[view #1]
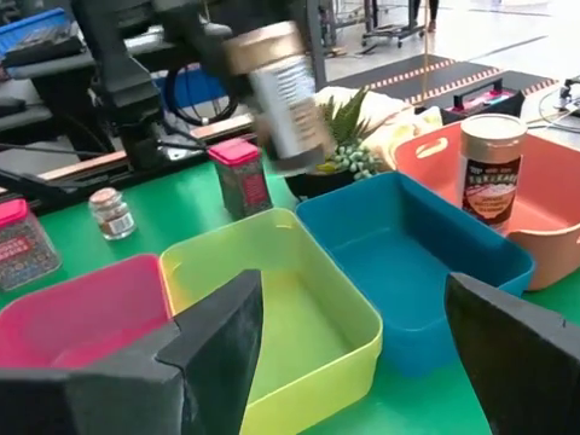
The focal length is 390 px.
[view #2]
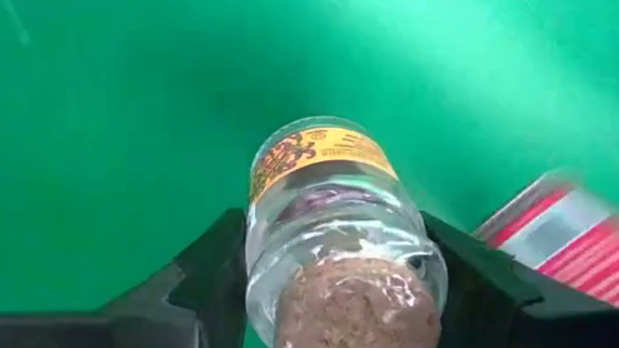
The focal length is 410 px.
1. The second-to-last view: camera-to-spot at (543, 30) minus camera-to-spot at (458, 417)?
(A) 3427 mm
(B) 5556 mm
A
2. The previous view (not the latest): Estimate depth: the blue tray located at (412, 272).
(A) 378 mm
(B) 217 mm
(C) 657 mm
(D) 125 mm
A
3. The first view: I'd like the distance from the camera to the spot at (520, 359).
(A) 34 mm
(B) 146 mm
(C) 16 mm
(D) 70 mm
D
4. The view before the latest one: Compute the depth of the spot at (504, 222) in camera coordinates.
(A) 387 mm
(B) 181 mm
A
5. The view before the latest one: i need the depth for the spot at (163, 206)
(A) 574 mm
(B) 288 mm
A
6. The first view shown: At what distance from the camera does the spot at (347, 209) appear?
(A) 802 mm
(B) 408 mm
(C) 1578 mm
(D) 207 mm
B
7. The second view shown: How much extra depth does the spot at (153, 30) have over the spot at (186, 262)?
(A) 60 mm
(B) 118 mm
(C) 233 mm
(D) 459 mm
A
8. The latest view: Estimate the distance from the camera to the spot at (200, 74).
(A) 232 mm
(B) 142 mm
B
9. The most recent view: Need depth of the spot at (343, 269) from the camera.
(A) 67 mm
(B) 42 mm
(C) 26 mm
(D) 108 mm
A
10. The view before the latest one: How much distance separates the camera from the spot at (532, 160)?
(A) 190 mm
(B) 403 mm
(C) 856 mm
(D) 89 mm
B
